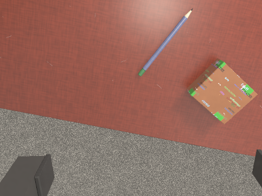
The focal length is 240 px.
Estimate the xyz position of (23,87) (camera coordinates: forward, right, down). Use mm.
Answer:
(423, -194, -19)

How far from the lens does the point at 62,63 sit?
40.7 cm

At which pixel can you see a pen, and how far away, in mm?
[164, 43], 388 mm

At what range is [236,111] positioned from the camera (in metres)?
0.41

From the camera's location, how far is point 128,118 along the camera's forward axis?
0.45m

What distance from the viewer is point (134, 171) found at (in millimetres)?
1624

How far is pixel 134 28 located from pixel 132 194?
153.1 centimetres

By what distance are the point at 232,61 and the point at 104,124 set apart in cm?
25.6

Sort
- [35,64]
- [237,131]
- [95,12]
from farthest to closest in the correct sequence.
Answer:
[237,131]
[35,64]
[95,12]

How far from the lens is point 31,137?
1.53 metres

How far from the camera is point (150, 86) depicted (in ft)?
1.39

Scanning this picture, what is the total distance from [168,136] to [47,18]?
303 millimetres

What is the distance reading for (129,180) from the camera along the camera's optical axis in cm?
165.0

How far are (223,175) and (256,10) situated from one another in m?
1.49

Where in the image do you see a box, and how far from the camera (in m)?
[221, 91], 0.393 m

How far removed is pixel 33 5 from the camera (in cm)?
37.2

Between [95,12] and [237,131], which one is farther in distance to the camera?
[237,131]

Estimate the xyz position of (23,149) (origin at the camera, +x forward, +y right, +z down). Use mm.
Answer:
(1556, -700, 333)
